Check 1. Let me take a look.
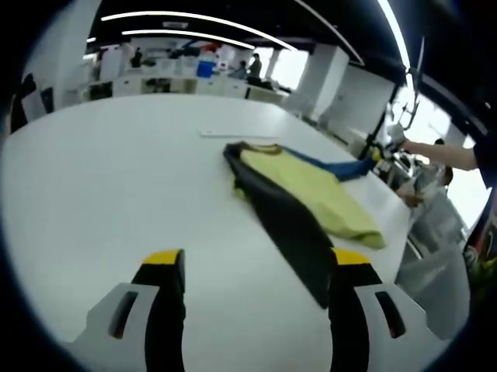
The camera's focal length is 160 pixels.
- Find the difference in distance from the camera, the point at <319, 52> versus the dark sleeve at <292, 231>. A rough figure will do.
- about 114 in
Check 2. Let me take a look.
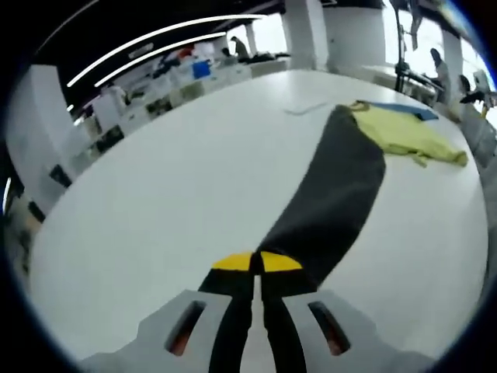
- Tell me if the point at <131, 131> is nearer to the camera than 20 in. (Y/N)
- N
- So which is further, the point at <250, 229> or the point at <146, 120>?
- the point at <146, 120>
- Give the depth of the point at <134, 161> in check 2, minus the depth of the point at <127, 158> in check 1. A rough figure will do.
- 4 in
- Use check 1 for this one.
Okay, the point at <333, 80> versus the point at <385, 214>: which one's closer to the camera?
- the point at <385, 214>
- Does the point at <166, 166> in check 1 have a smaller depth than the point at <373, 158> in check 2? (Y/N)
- N
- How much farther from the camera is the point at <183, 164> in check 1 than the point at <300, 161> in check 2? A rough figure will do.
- 3 in
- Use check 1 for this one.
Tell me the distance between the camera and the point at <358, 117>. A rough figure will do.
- about 143 in
